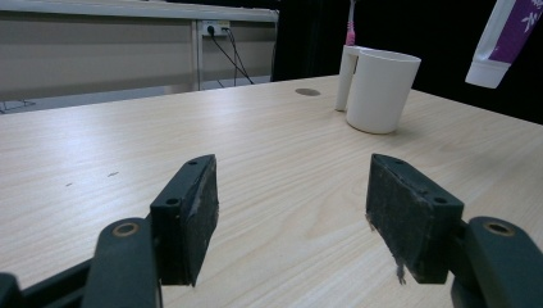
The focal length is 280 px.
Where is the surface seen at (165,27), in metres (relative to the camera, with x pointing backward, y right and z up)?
(-1.418, -0.542, 0.649)

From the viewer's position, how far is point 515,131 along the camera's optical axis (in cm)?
42.5

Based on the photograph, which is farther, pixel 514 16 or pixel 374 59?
pixel 374 59

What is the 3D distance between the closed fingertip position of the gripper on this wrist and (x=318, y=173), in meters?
0.164

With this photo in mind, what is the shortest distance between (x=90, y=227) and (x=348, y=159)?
24.2cm

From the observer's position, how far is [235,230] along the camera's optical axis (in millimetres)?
197

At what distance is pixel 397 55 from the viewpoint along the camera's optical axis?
1.233 feet

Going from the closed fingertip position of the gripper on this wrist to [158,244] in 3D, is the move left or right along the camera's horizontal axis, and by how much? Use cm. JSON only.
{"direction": "left", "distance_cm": 3.8}

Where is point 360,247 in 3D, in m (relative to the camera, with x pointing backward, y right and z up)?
(-0.193, 0.062, -0.064)

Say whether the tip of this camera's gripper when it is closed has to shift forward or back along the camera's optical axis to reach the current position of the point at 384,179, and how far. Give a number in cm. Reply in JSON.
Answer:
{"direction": "back", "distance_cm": 2.1}

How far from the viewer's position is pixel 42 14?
1.131 meters

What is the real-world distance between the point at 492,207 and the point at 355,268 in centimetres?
16.4

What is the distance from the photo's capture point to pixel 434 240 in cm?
7.1

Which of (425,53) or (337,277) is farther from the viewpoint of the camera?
(425,53)

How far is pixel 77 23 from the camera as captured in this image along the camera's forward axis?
1208 millimetres

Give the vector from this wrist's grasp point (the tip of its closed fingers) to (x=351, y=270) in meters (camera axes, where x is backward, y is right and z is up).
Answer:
(-0.062, 0.041, -0.066)

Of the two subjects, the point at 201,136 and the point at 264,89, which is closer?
the point at 201,136

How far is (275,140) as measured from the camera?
1.085 ft

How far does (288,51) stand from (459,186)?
4.563 ft

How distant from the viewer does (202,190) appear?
0.084 meters

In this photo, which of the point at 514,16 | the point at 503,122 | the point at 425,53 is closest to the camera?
the point at 514,16

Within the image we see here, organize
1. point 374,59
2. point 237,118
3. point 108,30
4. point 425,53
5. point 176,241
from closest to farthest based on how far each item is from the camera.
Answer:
point 176,241 < point 374,59 < point 237,118 < point 425,53 < point 108,30

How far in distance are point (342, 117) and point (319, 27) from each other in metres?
1.051

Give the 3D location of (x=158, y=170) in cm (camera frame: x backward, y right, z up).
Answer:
(-25.4, -10.4, -1.4)

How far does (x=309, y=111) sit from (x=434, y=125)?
0.634 ft

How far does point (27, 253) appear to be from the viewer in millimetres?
165

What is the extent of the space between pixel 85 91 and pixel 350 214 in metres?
1.523
